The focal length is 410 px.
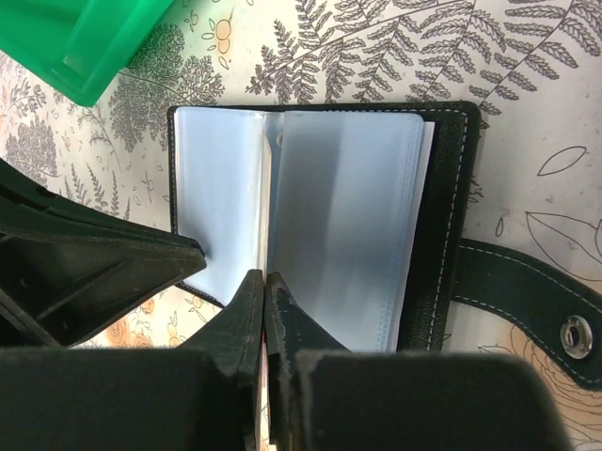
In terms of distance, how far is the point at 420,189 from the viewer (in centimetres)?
13.6

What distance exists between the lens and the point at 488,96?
0.129 metres

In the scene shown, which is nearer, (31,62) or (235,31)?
(235,31)

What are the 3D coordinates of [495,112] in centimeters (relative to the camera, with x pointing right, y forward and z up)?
(5.9, 12.8, 3.4)

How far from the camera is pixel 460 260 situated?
13.7 centimetres

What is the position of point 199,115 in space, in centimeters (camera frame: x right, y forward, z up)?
(-4.8, 18.8, 5.2)

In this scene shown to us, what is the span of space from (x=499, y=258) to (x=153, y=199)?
0.197 meters

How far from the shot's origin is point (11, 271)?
0.165 metres

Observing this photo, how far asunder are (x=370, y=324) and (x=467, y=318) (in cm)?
3.4

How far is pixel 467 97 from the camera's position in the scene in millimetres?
132

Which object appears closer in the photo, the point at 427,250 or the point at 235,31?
the point at 427,250

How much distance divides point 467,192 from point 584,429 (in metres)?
0.076

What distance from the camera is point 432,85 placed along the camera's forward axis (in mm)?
139

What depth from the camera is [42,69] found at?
0.217 m

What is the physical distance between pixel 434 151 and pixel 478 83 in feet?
0.079

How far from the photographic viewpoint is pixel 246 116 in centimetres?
16.9

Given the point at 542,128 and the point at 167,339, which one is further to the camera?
the point at 167,339

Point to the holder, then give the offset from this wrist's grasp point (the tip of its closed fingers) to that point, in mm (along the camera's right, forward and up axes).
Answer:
[345, 207], offset (29, 4, 27)
